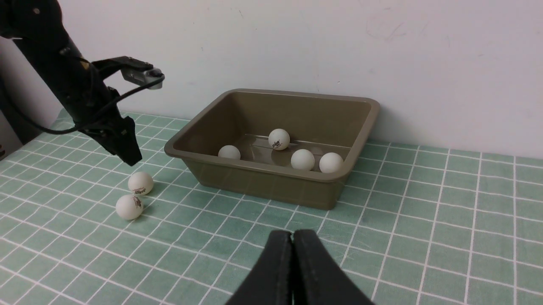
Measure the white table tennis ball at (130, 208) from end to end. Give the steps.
Physical size ~ 4.1 cm
Edges: (120, 198), (138, 216)
Apparent size = sqrt((138 - 120)**2 + (216 - 198)**2) = 25 px
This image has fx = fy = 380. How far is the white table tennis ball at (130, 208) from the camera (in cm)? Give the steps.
Depth = focal length * physical size / apparent size = 380 * 4.1 / 25 = 62.3 cm
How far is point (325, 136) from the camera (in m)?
0.72
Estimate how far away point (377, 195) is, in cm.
59.7
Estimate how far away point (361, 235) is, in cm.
53.5
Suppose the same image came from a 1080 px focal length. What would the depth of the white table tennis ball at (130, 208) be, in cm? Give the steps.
Depth = focal length * physical size / apparent size = 1080 * 4.1 / 25 = 177.1 cm
